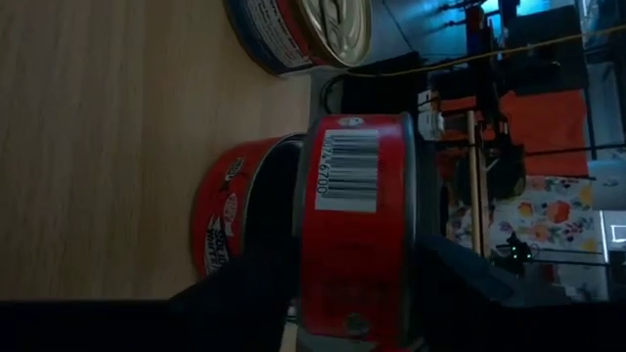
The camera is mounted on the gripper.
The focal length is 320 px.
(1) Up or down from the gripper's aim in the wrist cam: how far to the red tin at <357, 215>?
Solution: Up by 1.6 cm
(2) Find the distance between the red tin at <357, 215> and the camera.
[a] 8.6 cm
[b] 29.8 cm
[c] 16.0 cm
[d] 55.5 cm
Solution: a
